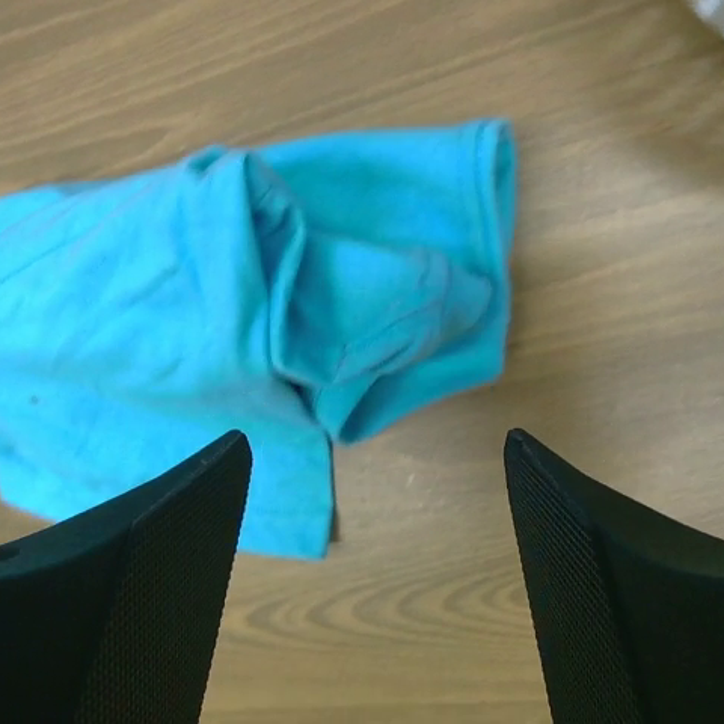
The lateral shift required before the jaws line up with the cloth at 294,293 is 2.4 centimetres left.
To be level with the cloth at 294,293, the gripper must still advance 5.0 centimetres.
